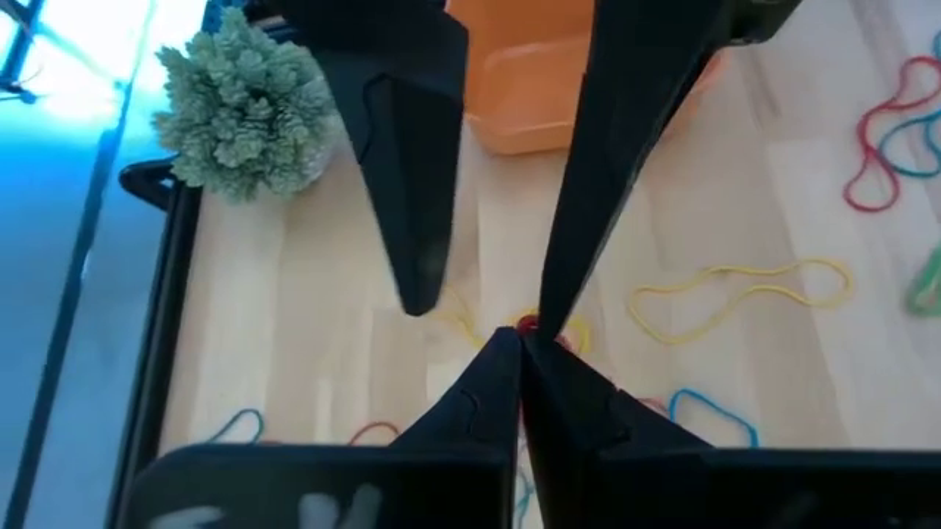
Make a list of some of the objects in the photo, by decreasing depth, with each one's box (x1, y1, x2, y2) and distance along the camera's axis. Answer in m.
- orange plastic container: [447, 0, 725, 154]; 0.444 m
- yellow rubber band: [441, 287, 487, 350]; 0.380 m
- green object: [154, 7, 341, 201]; 0.353 m
- red rubber band: [842, 56, 941, 213]; 0.350 m

